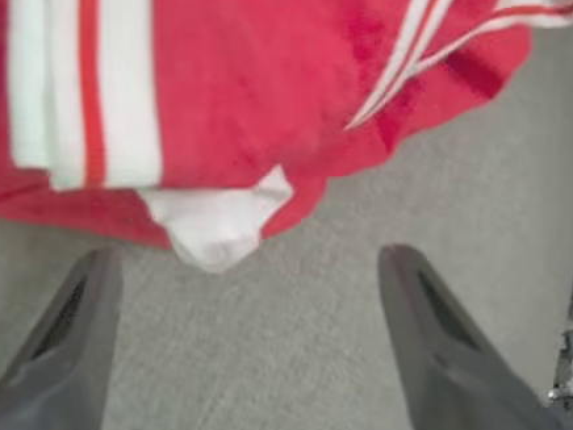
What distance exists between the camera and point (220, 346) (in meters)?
0.180

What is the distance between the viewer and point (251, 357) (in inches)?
7.26

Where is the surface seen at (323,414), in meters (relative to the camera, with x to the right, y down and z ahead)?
(0.011, 0.058, 0.196)

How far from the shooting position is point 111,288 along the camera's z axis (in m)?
0.095

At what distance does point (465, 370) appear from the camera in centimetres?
7.8

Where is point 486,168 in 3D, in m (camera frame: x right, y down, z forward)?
(0.077, -0.018, 0.254)

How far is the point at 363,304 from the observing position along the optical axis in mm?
209

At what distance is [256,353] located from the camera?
0.609 ft

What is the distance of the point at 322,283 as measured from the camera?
20.2cm

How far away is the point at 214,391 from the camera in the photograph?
177 millimetres

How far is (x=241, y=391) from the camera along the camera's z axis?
181mm

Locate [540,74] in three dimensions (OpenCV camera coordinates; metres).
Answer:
(0.111, -0.062, 0.286)
